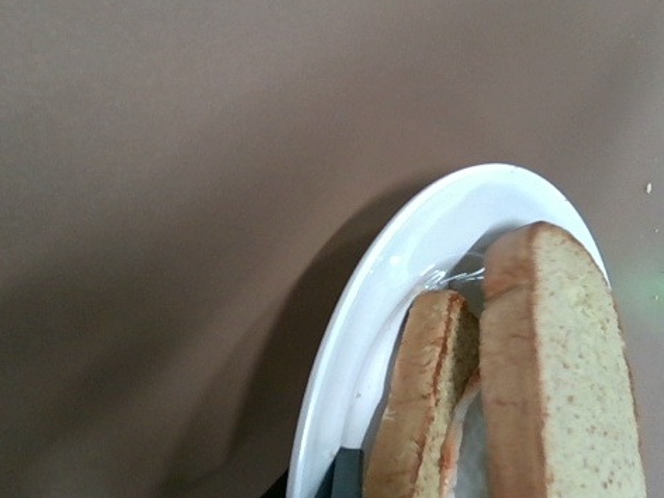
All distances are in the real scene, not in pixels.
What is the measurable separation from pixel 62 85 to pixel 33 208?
29 mm

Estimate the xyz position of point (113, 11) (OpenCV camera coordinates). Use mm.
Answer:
(-52, -56, 134)

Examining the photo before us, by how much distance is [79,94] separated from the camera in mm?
129

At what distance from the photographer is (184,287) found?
146 millimetres

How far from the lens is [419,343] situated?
0.590 feet

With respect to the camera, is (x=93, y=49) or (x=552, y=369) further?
(x=552, y=369)

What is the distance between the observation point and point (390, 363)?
0.183 m

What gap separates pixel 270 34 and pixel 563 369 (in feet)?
0.469

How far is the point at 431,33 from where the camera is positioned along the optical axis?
8.34 inches

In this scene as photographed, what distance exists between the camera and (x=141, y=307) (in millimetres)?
139

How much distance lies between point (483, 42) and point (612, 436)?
168mm

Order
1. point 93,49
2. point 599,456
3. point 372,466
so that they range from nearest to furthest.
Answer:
point 93,49
point 372,466
point 599,456

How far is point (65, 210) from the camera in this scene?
12.7 cm

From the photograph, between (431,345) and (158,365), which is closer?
(158,365)

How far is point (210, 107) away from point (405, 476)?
0.119m

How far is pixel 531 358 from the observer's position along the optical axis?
17.3 cm

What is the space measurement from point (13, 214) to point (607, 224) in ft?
1.037

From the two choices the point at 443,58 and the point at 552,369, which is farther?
the point at 443,58

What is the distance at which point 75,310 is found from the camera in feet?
0.422

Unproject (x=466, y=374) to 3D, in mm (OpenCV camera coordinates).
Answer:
(48, 45, 190)

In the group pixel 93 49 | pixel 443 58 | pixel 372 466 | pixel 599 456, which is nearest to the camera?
pixel 93 49

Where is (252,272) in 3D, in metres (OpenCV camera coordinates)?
(-0.023, 0.007, 0.160)

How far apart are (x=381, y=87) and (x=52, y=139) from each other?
110 millimetres
